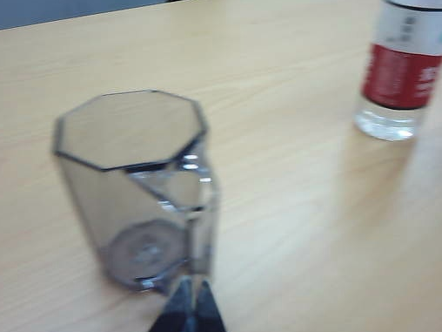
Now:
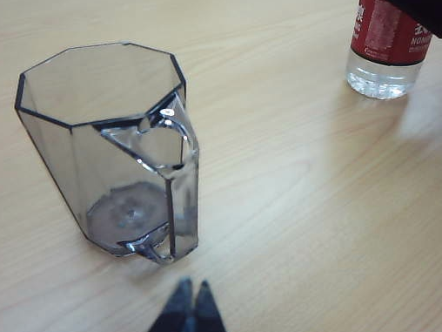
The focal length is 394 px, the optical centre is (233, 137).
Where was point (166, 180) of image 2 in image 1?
[188, 220]
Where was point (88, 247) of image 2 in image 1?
[105, 283]
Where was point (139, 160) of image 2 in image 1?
[165, 202]
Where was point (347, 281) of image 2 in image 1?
[356, 322]
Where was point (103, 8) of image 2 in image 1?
[124, 49]
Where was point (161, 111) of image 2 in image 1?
[185, 157]
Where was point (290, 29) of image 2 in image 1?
[300, 71]
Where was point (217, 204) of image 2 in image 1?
[230, 241]
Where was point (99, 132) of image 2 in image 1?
[130, 175]
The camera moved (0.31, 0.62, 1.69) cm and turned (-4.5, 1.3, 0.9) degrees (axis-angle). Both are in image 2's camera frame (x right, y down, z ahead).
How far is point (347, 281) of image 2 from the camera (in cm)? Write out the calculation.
In image 1: (356, 322)
Lens distortion: small
Corrected for the turn = (356, 322) rotated by (4.5, -1.3, -0.9) degrees = (345, 283)
Parallax in x = 345 - 347 = -2 px, too small to triangulate
Depth ≈ 22.4 cm
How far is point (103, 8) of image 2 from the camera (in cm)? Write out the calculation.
In image 1: (124, 49)
Lens distortion: small
Corrected for the turn = (124, 49) rotated by (4.5, -1.3, -0.9) degrees = (110, 17)
Parallax in y = 17 - 8 = 9 px, too small to triangulate
Depth ≈ 54.2 cm
